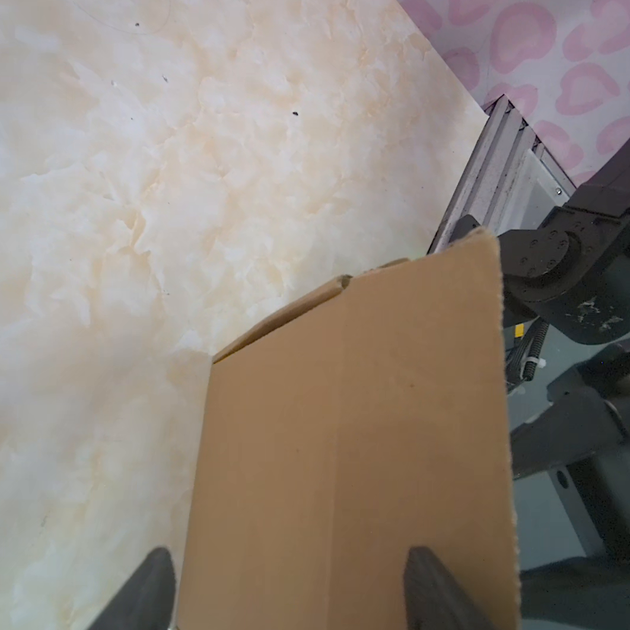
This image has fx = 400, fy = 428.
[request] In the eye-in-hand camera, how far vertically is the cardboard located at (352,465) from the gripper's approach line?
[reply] 0.1 centimetres up.
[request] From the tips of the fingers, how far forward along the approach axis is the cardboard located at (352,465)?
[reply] 3.1 centimetres.
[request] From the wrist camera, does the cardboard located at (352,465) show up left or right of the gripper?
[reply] Right.
